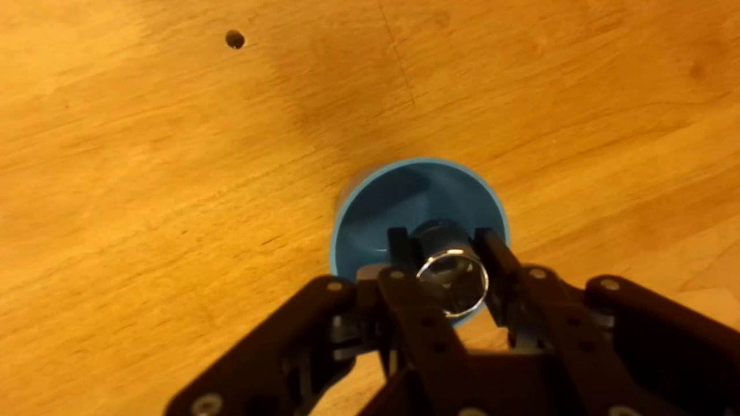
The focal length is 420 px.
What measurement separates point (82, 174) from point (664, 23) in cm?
36.0

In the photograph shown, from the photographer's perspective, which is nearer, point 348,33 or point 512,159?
point 348,33

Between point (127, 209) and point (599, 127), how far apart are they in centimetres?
29.3

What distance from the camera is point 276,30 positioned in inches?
9.26

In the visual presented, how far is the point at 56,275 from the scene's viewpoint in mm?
241

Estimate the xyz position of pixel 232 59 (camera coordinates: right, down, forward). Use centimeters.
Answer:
(-7.7, -8.3, 23.4)

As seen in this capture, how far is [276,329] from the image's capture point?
10.0 cm

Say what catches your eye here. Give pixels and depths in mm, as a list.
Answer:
- silver block (452,283): 154 mm

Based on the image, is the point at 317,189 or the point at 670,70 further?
the point at 670,70

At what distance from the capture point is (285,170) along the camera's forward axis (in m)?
0.25

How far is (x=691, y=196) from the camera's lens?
0.971 ft

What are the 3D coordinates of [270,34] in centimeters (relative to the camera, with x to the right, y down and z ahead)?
(-5.6, -9.7, 23.5)

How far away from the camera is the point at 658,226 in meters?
0.30

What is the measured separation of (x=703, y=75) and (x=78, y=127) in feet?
1.25

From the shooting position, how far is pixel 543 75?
26.3cm

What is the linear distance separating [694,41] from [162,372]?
1.301 feet

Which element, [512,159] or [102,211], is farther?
[512,159]

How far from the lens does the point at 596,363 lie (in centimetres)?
8.3
